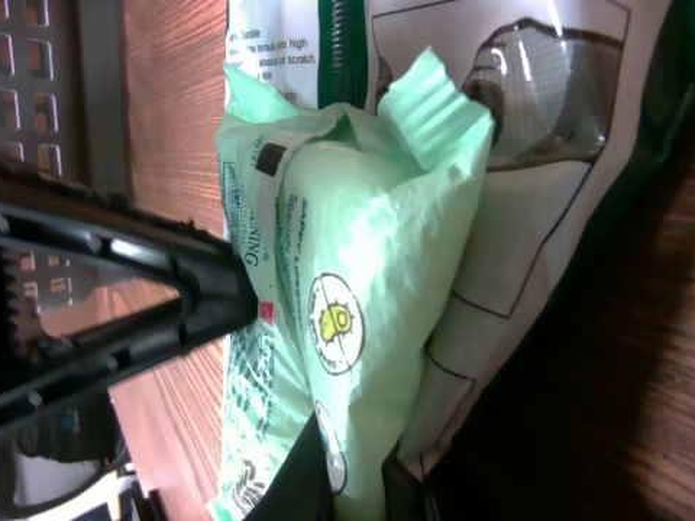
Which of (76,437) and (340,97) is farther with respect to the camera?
(76,437)

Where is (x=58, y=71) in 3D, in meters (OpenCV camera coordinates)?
(-0.211, -0.139, 0.356)

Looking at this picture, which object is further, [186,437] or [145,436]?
[145,436]

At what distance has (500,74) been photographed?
6.3 cm

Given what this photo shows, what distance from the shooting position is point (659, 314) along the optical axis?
0.061m

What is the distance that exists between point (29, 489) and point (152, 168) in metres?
1.407

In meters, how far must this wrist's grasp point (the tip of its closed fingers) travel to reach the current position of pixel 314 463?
0.031

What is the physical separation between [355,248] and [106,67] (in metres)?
0.399

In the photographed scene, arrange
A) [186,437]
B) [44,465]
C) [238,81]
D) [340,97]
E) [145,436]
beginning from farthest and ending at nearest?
[44,465] > [145,436] > [186,437] > [238,81] > [340,97]

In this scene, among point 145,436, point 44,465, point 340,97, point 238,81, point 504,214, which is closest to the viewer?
point 504,214

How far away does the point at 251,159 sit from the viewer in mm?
91

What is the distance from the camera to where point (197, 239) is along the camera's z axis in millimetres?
110

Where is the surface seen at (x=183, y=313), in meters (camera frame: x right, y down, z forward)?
(-0.037, 0.012, 0.108)

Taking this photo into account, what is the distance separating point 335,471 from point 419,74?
0.060 m

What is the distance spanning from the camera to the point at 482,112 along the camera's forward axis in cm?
6.3

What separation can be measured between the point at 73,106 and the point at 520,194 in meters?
0.396

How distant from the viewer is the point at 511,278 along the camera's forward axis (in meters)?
0.062

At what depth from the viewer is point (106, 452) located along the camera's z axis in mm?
1398

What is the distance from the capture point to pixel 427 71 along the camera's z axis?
7.0cm

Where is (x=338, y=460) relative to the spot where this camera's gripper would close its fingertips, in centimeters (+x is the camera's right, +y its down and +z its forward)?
(-0.8, -0.6, -2.7)

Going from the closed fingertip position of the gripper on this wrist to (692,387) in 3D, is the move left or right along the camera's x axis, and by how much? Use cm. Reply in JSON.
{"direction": "right", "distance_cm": 3.9}

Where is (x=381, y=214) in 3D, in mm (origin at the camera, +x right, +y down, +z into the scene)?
(5, -6, 61)

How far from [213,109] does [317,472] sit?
17.7cm

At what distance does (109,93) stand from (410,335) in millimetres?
403

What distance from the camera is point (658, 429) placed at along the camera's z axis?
0.062 metres

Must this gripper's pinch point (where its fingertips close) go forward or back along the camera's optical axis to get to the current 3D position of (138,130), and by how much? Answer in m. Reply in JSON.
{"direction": "forward", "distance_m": 0.252}
